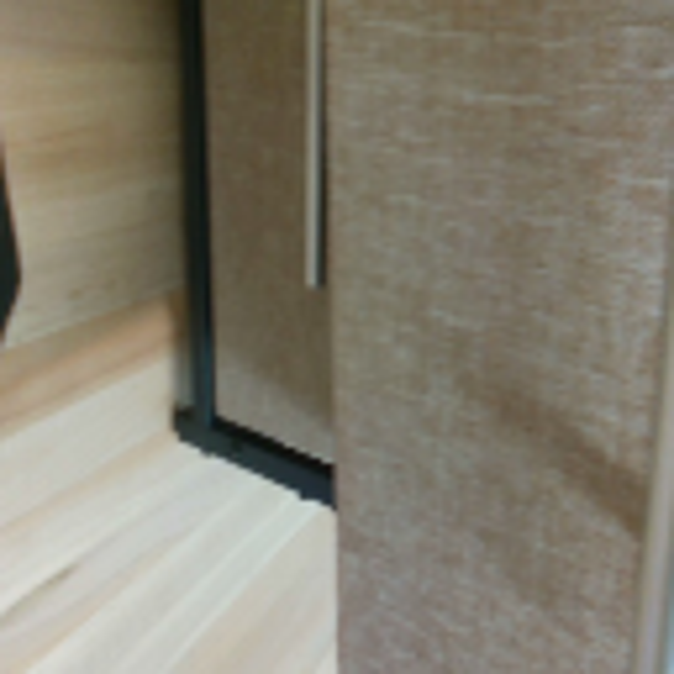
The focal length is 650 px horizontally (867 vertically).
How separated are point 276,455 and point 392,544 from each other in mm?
233

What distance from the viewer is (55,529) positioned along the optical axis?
1.252 ft

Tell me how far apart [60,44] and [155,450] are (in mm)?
200

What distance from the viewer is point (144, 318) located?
0.424m

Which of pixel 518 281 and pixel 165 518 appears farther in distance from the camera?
pixel 165 518

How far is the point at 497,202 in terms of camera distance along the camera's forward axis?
0.161 meters

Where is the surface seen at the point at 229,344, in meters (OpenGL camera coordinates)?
(-0.072, -0.005, -0.430)

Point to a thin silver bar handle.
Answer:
(313,144)

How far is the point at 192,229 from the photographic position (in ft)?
1.415

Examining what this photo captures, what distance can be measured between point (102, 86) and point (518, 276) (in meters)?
0.299

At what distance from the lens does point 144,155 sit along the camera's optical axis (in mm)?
411

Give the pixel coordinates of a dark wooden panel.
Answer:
[502, 344]

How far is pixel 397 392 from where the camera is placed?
183 mm

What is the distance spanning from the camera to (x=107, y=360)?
402 millimetres

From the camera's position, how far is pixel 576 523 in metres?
0.162

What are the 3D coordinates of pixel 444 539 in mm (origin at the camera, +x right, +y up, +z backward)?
(30, -43, -183)

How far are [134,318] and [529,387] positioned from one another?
1.018ft

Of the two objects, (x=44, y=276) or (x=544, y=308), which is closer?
(x=544, y=308)
